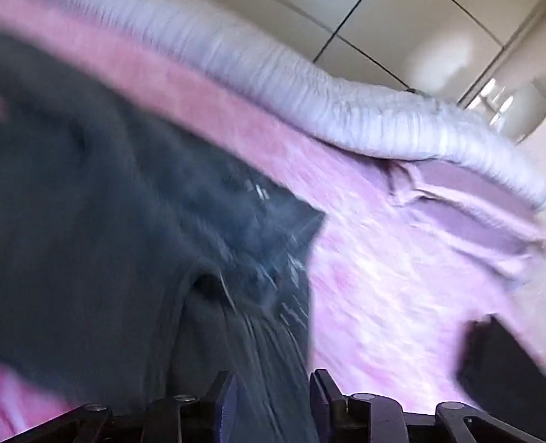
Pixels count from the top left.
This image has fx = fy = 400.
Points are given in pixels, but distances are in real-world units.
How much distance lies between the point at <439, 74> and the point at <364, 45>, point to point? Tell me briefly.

It's about 0.399 meters.

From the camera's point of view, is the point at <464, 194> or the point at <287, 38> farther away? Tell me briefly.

My answer is the point at <287, 38>.

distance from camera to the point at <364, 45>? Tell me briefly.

Around 1.810 meters.

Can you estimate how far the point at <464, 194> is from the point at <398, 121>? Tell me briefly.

Looks like 0.233 meters.

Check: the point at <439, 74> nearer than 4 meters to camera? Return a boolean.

True

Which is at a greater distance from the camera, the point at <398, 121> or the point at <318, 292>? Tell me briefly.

My answer is the point at <398, 121>.

